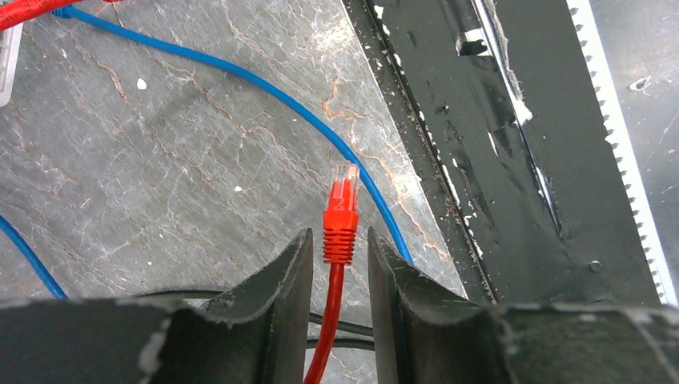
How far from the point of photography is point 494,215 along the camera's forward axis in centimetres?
25.9

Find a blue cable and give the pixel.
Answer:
(264,84)

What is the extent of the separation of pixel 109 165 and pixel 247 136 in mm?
107

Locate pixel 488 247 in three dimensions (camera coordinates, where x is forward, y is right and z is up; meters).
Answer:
(0.265, 0.110, -0.041)

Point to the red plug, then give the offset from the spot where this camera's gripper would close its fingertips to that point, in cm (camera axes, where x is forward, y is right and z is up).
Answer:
(340,210), offset (-0.8, 0.0, 1.1)

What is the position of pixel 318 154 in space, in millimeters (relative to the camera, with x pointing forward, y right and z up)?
(252, -20, 29)

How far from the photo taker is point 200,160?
25.4cm

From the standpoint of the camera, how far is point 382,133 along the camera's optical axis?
248 millimetres

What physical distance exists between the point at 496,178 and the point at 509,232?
43 mm

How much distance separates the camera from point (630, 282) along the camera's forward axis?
267 millimetres

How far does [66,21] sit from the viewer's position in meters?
0.233

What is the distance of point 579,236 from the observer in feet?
0.849

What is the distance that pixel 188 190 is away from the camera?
0.260 meters

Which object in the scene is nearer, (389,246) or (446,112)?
(389,246)

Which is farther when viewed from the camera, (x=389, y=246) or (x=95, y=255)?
(x=95, y=255)

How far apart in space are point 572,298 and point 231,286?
0.270 metres

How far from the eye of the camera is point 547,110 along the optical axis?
0.780 feet

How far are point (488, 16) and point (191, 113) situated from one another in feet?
0.696

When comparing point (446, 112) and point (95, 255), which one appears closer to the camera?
point (446, 112)

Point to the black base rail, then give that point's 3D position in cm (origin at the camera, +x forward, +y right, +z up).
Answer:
(496, 120), at (24.3, 10.6, 5.1)
